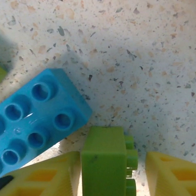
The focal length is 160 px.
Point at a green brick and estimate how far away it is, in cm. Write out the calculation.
Location: (103, 163)
Endpoints: (81, 161), (137, 161)
Apparent size = 137 − 81 = 56 px
Physical size ≈ 2.5 cm
Depth = focal length × physical size ÷ apparent size = 160 × 2.5 ÷ 56 = 7.1 cm
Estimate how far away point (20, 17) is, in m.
0.086
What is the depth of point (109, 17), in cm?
8.5
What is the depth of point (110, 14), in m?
0.085
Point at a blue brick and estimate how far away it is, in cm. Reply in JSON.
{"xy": [28, 126], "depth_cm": 7.7}
